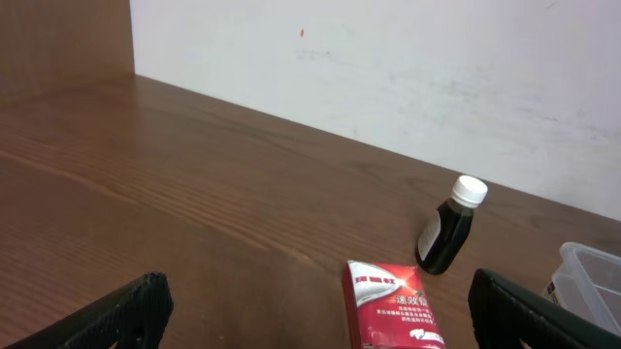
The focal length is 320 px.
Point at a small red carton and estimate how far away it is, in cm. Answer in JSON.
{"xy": [391, 316], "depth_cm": 24.9}
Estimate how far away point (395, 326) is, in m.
0.242
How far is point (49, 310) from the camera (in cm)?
23.7
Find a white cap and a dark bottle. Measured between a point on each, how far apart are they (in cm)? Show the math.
White cap: pixel (469, 189), depth: about 30.8 cm
Dark bottle: pixel (447, 229), depth: about 32.8 cm
Gap in the image plane: about 4.4 cm
Depth gap = 32.8 - 30.8 = 2.0 cm
Distance = sqrt(gap in the image plane^2 + depth gap^2) = sqrt(4.4^2 + 2.0^2) = 4.8 cm
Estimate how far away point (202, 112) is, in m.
0.586
